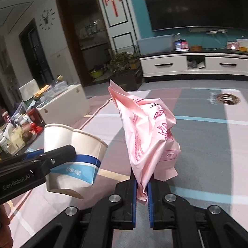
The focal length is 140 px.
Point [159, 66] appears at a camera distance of 68.1 inches.
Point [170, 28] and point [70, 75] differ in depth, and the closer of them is point [170, 28].
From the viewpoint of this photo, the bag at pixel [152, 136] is 4.2 inches away.
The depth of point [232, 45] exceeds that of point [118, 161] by 40.5 inches.
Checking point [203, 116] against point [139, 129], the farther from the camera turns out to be point [203, 116].
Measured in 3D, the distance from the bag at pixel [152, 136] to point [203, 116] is 11.8 inches.
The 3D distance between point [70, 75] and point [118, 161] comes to 118.8 inches.
